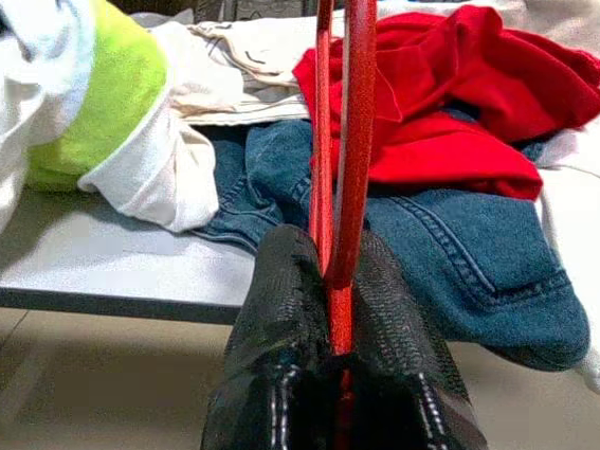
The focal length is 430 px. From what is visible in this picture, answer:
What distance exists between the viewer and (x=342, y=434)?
63 millimetres

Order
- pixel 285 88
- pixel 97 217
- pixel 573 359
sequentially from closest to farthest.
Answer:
1. pixel 573 359
2. pixel 97 217
3. pixel 285 88

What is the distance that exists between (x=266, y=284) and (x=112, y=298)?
19.7cm

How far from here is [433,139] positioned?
26.1 centimetres

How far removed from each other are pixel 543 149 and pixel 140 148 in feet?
0.938

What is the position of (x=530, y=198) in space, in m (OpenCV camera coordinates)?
(0.129, -0.015, 0.240)

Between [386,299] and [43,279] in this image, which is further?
[43,279]

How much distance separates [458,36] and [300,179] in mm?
135

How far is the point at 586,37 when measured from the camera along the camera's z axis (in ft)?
1.207

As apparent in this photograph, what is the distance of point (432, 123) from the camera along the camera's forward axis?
10.60 inches

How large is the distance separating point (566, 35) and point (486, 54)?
0.156 m

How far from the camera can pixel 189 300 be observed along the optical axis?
0.780 ft

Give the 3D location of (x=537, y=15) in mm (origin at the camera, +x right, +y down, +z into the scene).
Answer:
(221, -195, 393)

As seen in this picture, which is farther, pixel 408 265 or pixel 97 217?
pixel 97 217

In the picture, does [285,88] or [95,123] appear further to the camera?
[285,88]

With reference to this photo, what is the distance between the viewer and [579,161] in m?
0.290

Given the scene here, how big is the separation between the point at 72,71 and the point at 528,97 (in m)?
0.292

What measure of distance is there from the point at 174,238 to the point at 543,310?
21.6cm

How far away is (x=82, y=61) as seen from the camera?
21.5 centimetres

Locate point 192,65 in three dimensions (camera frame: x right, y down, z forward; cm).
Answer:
(-10.7, -15.7, 41.0)

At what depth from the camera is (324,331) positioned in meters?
0.062

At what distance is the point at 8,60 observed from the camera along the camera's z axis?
209 millimetres

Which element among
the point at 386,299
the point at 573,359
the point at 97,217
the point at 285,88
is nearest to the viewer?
the point at 386,299
